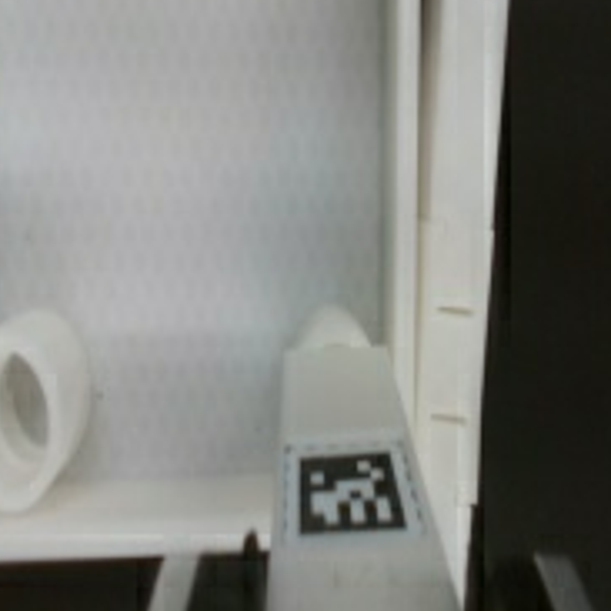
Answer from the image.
real distance pixel (218, 101) to pixel (512, 71): 10.6 cm
depth of pixel (218, 101): 18.8 cm
est. distance pixel (45, 312) to pixel (145, 71): 5.7 cm
pixel (409, 412) camera distance: 17.0 cm
pixel (8, 565) depth (from camera): 20.1 cm
